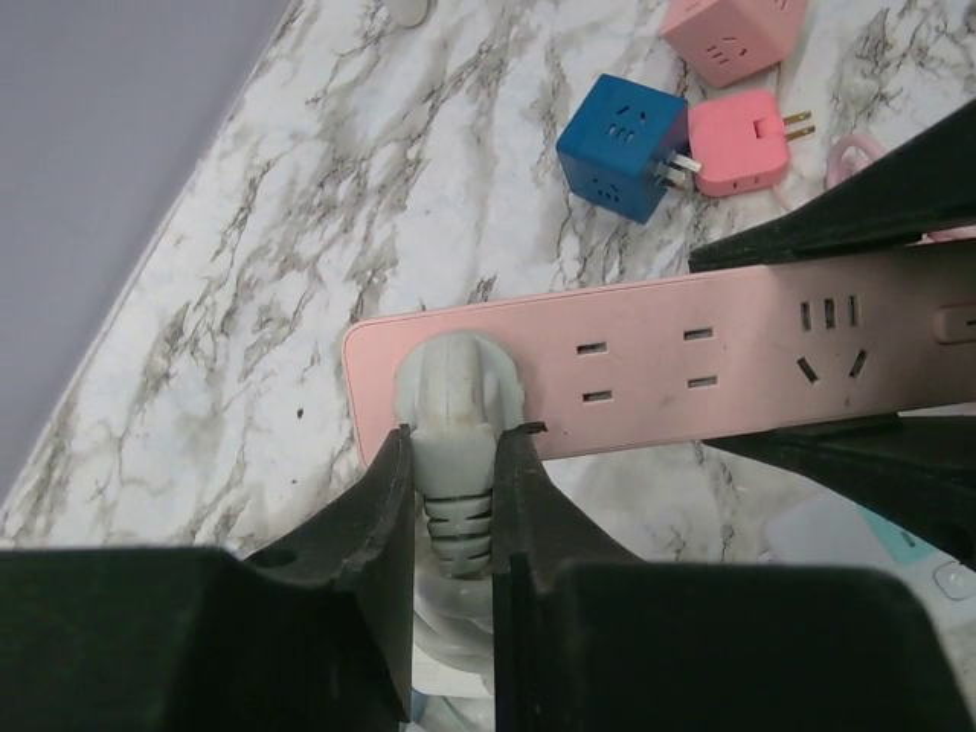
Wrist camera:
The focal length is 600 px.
Which way to the pink plug @ (740, 138) from the tool tip, left or right?
Answer: Right
The blue cube socket @ (629, 128): how far in front of the fingers, along the direction the hand points? Give it in metres.
Answer: 0.258m
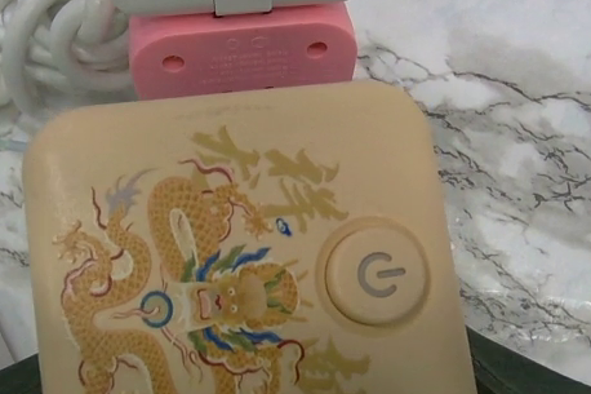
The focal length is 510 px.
Which way to the pink plug @ (189, 54) from the tool tip, left or right?
Answer: Left
The pink plug @ (189, 54): how far in front of the fingers, along the direction the hand points? Give it in metres.
Answer: 0.039m
